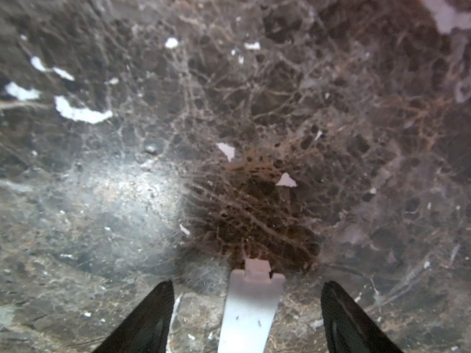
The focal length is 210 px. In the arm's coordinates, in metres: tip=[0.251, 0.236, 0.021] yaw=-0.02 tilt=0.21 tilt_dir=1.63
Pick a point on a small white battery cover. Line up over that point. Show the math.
Small white battery cover: at (250, 306)
Going straight down, the gripper lands at: (243, 293)
Error right in the picture ~ 0.003 m
Error up in the picture ~ -0.009 m
Picture right, in the arm's axes = (cos(yaw), sin(yaw)) = (cos(-0.02), sin(-0.02)) = (1.000, -0.020)
Picture up, in the arm's axes = (-sin(yaw), cos(yaw)) = (0.020, 1.000)
Move = error right * picture right + error up * picture up = 0.003 * (1.000, -0.020) + (-0.009) * (0.020, 1.000) = (0.003, -0.009) m
Goal = tip + move = (0.251, 0.236) + (0.003, -0.009) = (0.254, 0.227) m
Distance to move = sqrt(0.003**2 + (-0.009)**2) = 0.009 m
Already lined up (within 0.02 m)? 0.009 < 0.02, so yes
